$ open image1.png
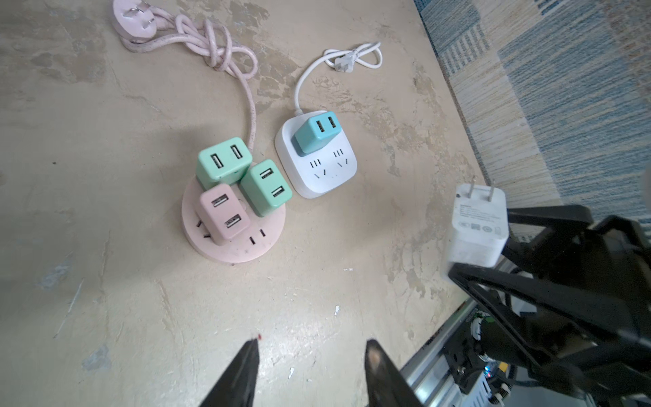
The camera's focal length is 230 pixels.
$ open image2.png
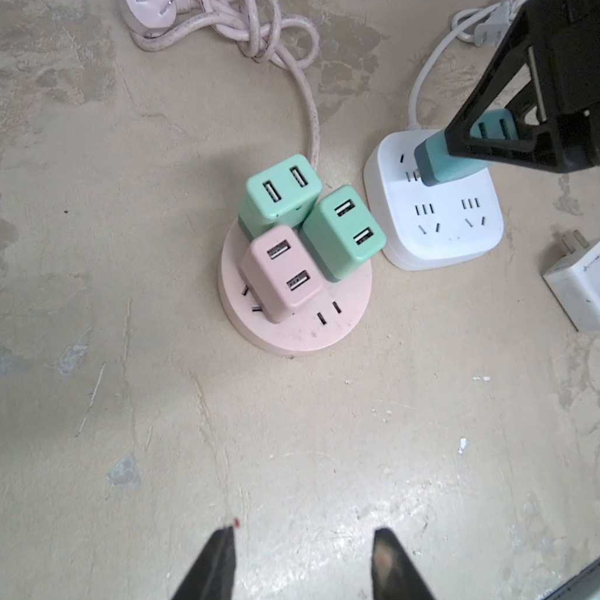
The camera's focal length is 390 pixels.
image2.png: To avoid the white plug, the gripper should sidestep right.
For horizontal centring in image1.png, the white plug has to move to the right.
